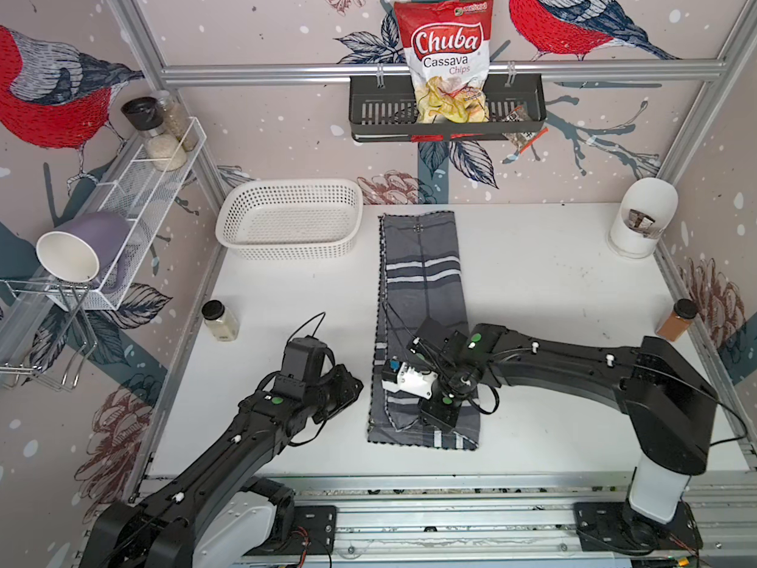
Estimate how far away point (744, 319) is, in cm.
92.7
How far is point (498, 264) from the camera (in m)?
1.119
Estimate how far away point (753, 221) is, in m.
0.890
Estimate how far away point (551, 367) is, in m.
0.542
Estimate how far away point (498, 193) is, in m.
1.255
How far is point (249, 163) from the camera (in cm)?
116.5
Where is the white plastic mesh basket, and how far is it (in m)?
(288, 218), 1.226 m
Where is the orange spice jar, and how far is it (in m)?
(681, 319), 0.917 m
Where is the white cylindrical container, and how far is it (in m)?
(648, 205), 1.079 m
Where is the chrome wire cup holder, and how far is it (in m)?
(39, 332), 0.676 m
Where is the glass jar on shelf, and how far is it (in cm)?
(174, 117), 86.2 cm
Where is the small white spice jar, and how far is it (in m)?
(221, 321), 0.931 m
